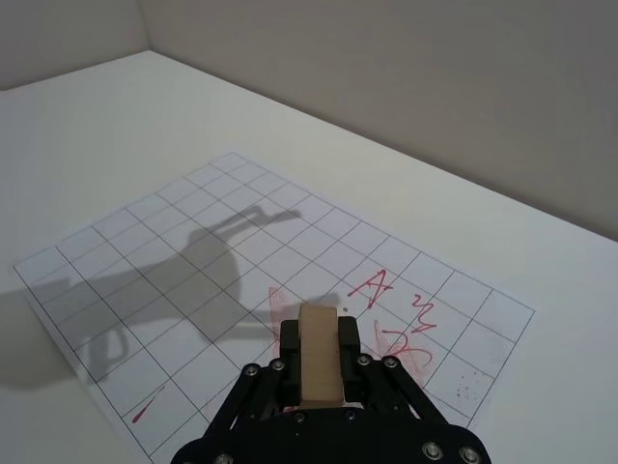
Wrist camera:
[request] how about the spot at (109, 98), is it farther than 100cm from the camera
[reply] no
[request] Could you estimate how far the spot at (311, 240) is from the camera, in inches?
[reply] around 11.3in
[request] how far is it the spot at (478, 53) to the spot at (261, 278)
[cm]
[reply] around 23.3cm
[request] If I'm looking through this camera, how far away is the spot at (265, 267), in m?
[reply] around 0.272m
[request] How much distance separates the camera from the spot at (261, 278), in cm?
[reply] around 26.5cm
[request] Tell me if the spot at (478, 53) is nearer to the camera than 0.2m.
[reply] no
